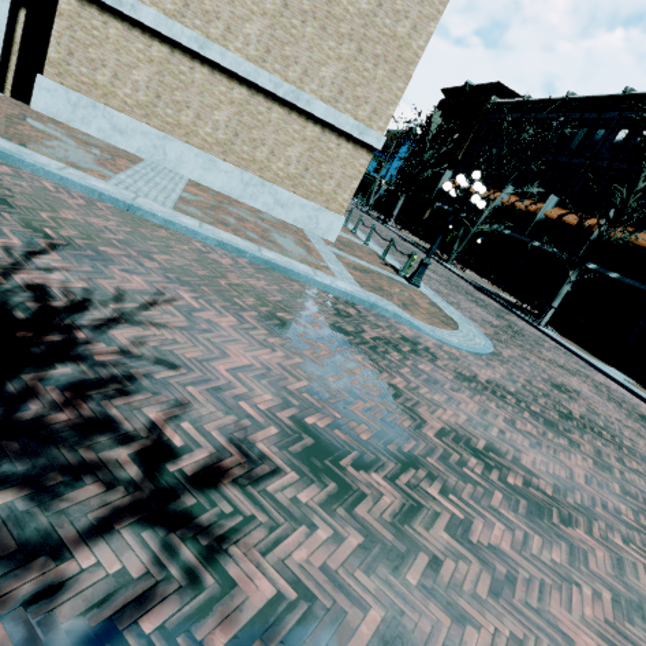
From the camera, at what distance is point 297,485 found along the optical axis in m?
3.22

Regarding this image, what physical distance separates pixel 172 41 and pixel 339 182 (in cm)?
595

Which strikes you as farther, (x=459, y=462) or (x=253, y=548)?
(x=459, y=462)

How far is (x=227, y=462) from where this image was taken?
3.07m

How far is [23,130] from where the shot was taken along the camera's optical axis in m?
8.64

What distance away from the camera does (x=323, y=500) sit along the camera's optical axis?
127 inches

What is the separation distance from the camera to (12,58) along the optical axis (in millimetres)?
10991

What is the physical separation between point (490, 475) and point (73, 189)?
751 centimetres

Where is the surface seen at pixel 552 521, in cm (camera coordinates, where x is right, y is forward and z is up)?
(234, 465, -204)

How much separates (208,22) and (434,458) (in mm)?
12276

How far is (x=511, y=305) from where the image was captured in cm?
2387

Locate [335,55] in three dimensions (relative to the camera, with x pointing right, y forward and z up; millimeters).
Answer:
(297, 12417, 7483)

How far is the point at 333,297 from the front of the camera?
8.70 meters

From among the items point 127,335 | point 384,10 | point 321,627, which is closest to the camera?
point 321,627

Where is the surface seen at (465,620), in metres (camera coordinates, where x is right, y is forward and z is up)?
(0.90, 2.86, -1.92)

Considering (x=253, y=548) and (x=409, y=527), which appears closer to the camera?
(x=253, y=548)

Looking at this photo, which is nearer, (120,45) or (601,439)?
(601,439)

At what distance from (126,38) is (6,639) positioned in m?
13.5

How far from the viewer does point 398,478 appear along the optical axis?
3.97m

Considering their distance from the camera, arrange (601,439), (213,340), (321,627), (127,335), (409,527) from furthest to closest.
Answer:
(601,439)
(213,340)
(127,335)
(409,527)
(321,627)

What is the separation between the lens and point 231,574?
2.32 metres

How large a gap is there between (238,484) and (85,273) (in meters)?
3.09

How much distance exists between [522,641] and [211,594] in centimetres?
215
